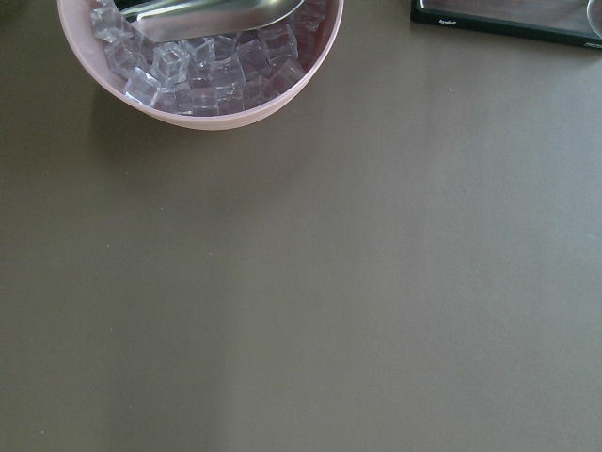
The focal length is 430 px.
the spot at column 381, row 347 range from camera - 14.8 inches
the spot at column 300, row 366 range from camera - 14.6 inches
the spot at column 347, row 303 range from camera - 14.9 inches
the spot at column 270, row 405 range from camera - 14.3 inches
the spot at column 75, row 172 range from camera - 14.9 inches
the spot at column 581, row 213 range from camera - 15.9 inches
